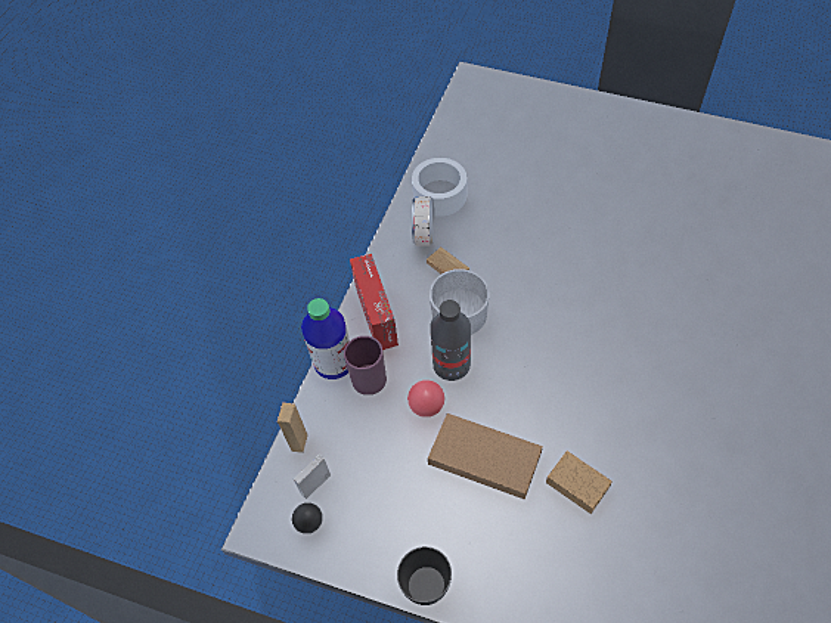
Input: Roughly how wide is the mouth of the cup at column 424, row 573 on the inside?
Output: 6.8 centimetres
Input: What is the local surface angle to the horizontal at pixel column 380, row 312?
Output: 0°
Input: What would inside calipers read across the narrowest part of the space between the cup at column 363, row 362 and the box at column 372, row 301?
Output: 2.2 centimetres
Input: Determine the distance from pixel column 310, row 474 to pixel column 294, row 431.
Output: 6.6 centimetres
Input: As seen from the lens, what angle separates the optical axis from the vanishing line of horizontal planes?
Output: 57°
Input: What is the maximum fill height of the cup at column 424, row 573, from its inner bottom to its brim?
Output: 5.9 centimetres
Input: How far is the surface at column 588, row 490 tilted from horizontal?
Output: 0°
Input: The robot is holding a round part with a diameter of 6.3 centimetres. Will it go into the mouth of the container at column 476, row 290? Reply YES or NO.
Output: YES
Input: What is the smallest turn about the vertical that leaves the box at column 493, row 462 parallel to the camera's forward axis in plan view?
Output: 62°
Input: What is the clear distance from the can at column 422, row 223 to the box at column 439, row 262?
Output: 1.3 centimetres
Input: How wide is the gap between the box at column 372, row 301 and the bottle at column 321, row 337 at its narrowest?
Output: 3.8 centimetres
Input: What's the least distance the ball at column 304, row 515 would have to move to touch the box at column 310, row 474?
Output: 1.4 centimetres
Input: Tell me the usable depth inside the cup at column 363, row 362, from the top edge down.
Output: 8.3 centimetres
